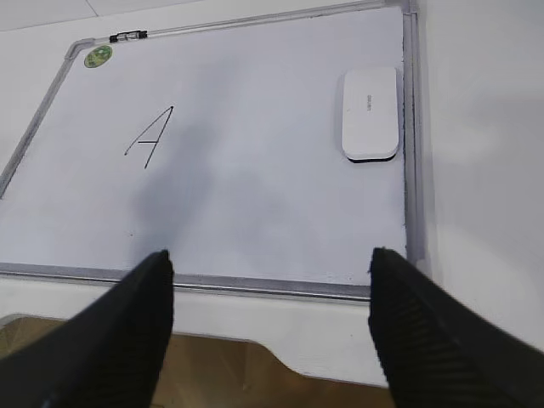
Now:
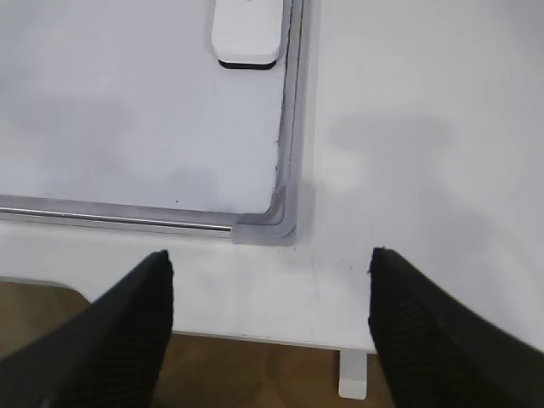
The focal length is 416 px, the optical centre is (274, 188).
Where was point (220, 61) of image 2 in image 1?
[349, 159]
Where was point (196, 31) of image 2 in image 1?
[328, 134]
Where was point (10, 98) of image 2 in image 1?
[203, 202]
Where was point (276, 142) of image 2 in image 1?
[403, 225]
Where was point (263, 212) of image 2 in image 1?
hidden
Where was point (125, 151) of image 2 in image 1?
[286, 238]
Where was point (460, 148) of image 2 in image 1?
out of view
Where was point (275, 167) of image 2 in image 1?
[405, 247]
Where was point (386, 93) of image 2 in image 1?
[498, 171]
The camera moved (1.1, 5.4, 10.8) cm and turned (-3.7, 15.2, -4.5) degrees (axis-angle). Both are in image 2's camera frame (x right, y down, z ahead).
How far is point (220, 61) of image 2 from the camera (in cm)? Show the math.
In image 1: (349, 159)
Lens distortion: small
Without the rotation = (349, 159) rotated by (3.7, -15.2, 4.5) degrees = (241, 134)
Disparity in y = 134 - 61 = 73 px
Pixels from centre = 134 - 188 = -54 px
Depth = (focal length × move down - pixels from centre × move ahead) / disparity = (416 × 5.4 - (-54) × 10.8) / 73 = (2246.4 - (-583.2)) / 73 = 2829.6 / 73 = 38.8 cm
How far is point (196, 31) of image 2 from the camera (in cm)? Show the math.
In image 1: (328, 134)
Lens distortion: small
Without the rotation = (328, 134) rotated by (3.7, -15.2, 4.5) degrees = (222, 106)
Disparity in y = 106 - 31 = 75 px
Pixels from centre = 106 - 188 = -82 px
Depth = (focal length × move down - pixels from centre × move ahead) / disparity = (416 × 5.4 - (-82) × 10.8) / 75 = (2246.4 - (-885.6)) / 75 = 3132 / 75 = 41.8 cm
